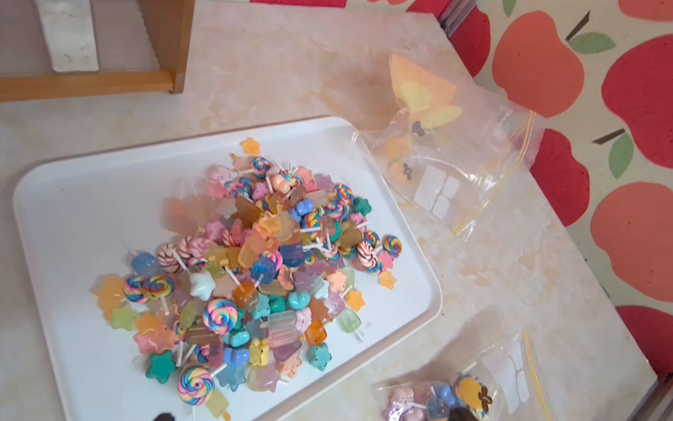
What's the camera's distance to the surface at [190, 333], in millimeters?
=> About 280 millimeters.
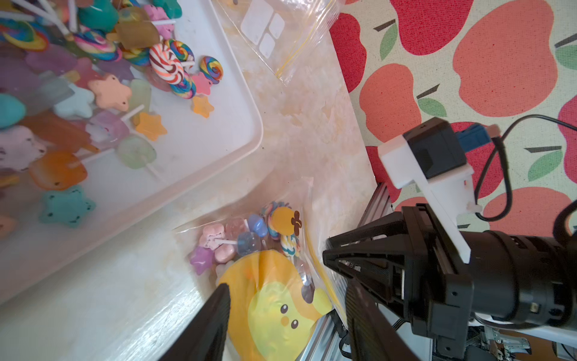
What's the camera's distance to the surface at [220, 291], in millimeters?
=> About 86 millimeters.
